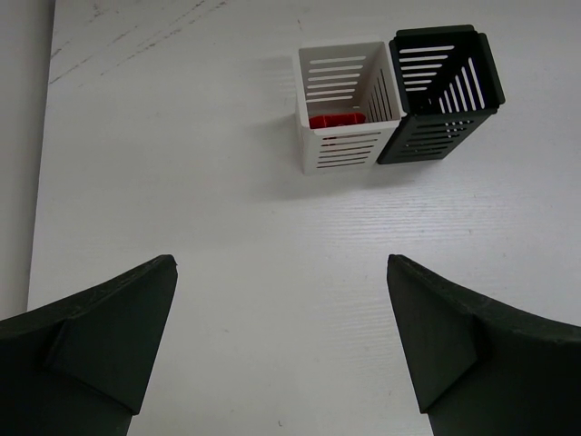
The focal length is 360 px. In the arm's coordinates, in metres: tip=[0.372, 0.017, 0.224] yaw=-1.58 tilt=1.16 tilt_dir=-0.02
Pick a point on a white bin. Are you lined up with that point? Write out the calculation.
White bin: at (343, 76)
Going straight down, the gripper lands at: (284, 296)
Error right in the picture: about 0.058 m
Error up in the picture: about 0.202 m
Picture right, in the arm's axes = (cos(yaw), sin(yaw)) = (cos(-1.58), sin(-1.58)) = (-0.009, -1.000)
Picture up, in the arm's axes = (-sin(yaw), cos(yaw)) = (1.000, -0.009)
Move = error right * picture right + error up * picture up = 0.058 * (-0.009, -1.000) + 0.202 * (1.000, -0.009) = (0.201, -0.060) m
Target = tip + move = (0.372, 0.017) + (0.201, -0.060) = (0.573, -0.043) m
Distance to move = sqrt(0.201^2 + (-0.060)^2) = 0.210 m
Lined up (within 0.02 m)? 0.210 >= 0.02, so no
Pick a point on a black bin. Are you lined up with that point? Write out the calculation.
Black bin: at (447, 76)
Going straight down, the gripper lands at: (284, 296)
Error right in the picture: about 0.164 m
Error up in the picture: about 0.211 m
Picture right, in the arm's axes = (cos(yaw), sin(yaw)) = (cos(-1.58), sin(-1.58)) = (-0.009, -1.000)
Picture up, in the arm's axes = (-sin(yaw), cos(yaw)) = (1.000, -0.009)
Move = error right * picture right + error up * picture up = 0.164 * (-0.009, -1.000) + 0.211 * (1.000, -0.009) = (0.210, -0.166) m
Target = tip + move = (0.372, 0.017) + (0.210, -0.166) = (0.582, -0.149) m
Distance to move = sqrt(0.210^2 + (-0.166)^2) = 0.268 m
Lined up (within 0.02 m)? 0.268 >= 0.02, so no
